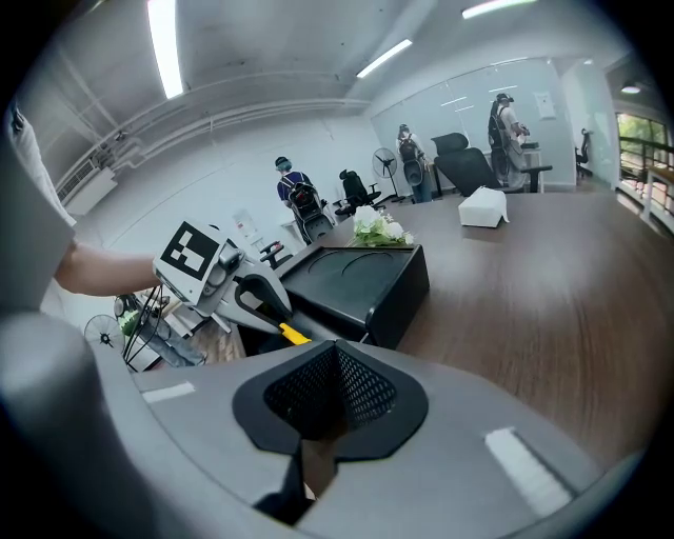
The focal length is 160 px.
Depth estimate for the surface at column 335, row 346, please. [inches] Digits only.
4

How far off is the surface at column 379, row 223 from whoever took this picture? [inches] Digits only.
15

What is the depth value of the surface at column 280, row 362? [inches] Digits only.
3

